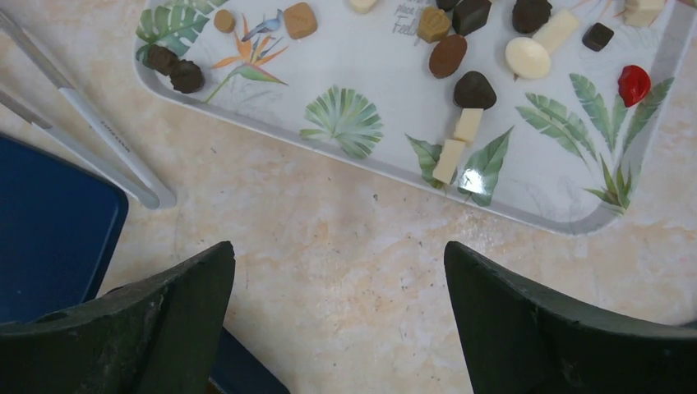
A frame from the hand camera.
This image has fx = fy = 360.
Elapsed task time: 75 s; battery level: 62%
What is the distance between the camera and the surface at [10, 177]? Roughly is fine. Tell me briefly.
Close to 344 millimetres.

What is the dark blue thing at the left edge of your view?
It is a flat, navy object with rounded corners, possibly a tray or a lid.

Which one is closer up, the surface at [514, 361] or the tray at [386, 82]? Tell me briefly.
The nearer one is the surface at [514, 361].

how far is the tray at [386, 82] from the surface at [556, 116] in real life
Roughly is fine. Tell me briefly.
Around 147 millimetres, point to point.

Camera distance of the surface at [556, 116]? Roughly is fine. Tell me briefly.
About 298 millimetres from the camera.

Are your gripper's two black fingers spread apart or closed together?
Spread apart

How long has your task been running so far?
The task has been running for 75 seconds.

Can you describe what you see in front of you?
I'm looking down at a beige, marbled surface with a white tray printed with tropical plants across the top, holding small pieces that look like chocolates in brown, cream and red. At the left there are pale grey bars that meet at one end and a dark navy object with rounded corners. My two black gripper fingers reach in from the bottom of the view.

